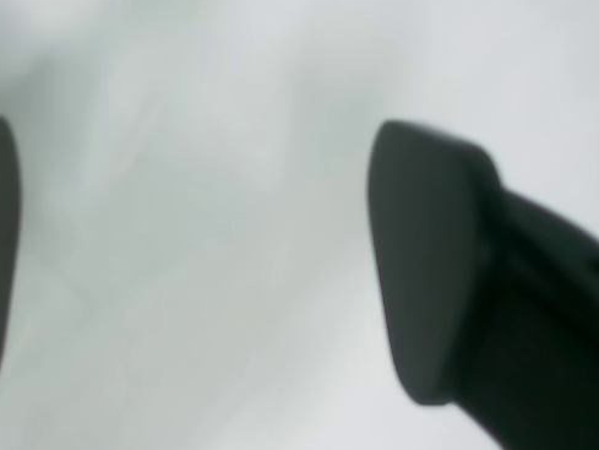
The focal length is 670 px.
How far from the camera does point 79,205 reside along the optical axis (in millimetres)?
220

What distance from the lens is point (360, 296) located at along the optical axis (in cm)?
26.3

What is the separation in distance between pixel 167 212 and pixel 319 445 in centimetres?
10.1

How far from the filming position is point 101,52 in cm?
22.6

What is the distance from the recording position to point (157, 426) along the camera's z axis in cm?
22.5

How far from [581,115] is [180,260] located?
19.5cm

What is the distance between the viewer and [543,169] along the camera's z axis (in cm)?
30.7

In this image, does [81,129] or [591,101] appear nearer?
[81,129]

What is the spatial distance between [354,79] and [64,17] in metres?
0.113

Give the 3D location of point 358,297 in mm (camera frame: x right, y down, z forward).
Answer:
(21, 27, 263)

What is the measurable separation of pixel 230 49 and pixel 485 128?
114 mm

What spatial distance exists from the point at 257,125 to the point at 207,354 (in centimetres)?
8.5

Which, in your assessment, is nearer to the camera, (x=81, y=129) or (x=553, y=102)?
(x=81, y=129)

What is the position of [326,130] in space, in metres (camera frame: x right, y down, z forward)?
(0.009, -0.036, 0.261)

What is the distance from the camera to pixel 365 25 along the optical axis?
0.896 ft

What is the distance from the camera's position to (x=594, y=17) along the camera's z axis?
33.0 cm

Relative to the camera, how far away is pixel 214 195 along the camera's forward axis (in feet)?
0.791

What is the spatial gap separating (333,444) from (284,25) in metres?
0.157

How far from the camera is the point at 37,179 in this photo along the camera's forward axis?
8.42 inches

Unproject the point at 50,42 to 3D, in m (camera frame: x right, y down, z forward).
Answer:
(-0.085, -0.062, 0.217)
